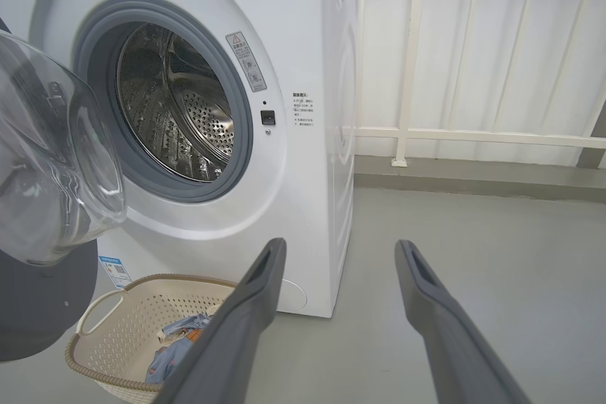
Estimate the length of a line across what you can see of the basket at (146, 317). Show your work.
Physical size ≈ 22.3 cm
Edge pixels: (98, 383), (177, 275)
Apparent size = √((177 - 98)² + (383 - 275)²) = 134 px
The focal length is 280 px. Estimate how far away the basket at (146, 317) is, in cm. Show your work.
Distance from the camera = focal length × physical size / apparent size = 280 × 22.3 / 134 = 46.6 cm
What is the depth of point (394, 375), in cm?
50.7
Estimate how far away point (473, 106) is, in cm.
108.5
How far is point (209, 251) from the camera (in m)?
0.563
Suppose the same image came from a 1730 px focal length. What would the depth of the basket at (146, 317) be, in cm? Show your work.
Distance from the camera = focal length × physical size / apparent size = 1730 × 22.3 / 134 = 287.9 cm
